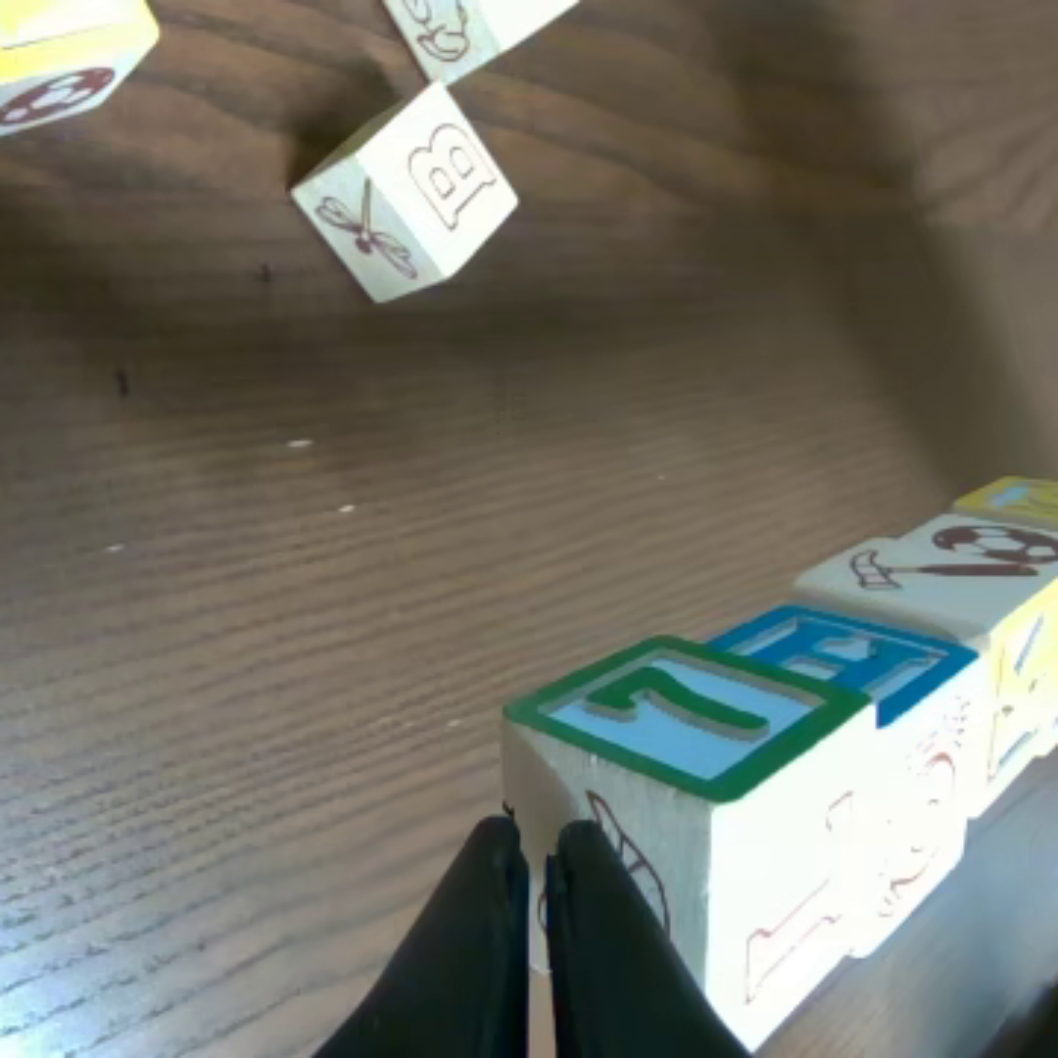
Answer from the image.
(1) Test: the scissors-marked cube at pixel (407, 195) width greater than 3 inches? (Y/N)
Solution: N.
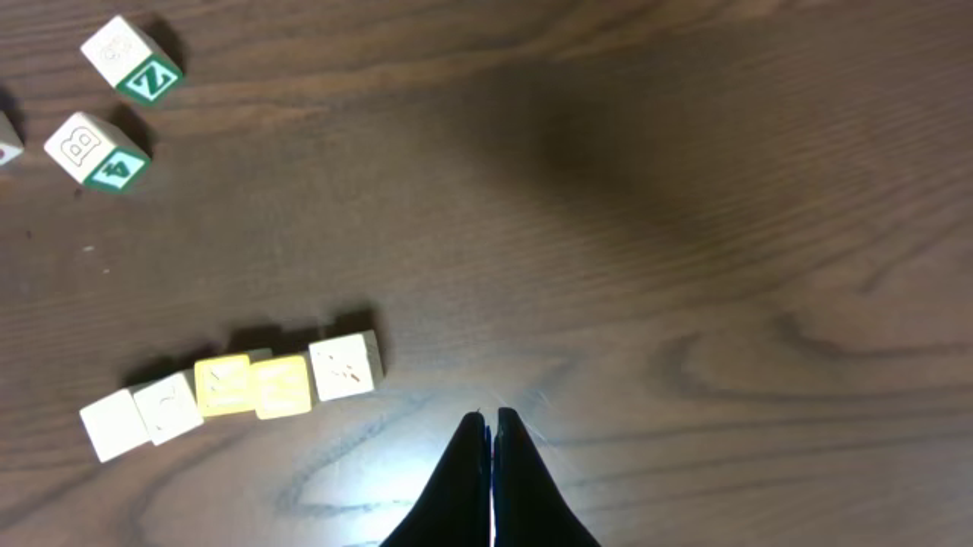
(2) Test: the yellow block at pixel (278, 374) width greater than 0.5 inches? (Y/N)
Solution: Y.
